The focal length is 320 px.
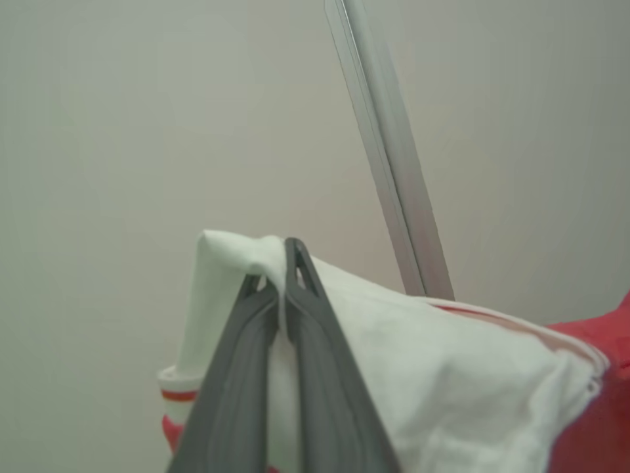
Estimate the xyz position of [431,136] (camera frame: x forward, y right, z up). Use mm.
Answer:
(449, 160, 137)

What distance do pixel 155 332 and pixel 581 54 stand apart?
73.4 centimetres

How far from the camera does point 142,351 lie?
13.87 inches

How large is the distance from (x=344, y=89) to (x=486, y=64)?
0.713 feet

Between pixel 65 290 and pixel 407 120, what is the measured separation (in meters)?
0.473

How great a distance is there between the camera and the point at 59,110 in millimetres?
336

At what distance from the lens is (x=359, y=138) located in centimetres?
43.0

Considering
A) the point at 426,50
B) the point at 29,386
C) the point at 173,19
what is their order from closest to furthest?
1. the point at 29,386
2. the point at 173,19
3. the point at 426,50

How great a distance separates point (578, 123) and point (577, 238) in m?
0.177

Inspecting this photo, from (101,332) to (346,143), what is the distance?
0.372 metres

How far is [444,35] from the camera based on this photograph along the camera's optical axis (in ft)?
1.479

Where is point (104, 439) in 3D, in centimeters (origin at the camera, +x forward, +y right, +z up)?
(34.4, -23.9, -23.2)

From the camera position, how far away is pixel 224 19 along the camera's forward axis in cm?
38.6

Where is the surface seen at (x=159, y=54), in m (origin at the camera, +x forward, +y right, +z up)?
(0.366, -0.188, 0.221)

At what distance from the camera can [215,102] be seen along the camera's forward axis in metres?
0.383

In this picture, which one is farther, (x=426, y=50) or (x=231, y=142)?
(x=426, y=50)

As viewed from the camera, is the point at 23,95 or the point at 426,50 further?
the point at 426,50

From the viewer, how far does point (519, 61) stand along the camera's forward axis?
479 millimetres

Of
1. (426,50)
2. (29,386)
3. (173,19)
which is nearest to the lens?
(29,386)

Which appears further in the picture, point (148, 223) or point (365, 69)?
point (365, 69)

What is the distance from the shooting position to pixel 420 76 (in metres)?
0.446

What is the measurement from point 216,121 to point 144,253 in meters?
0.181

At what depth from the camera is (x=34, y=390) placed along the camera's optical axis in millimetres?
323
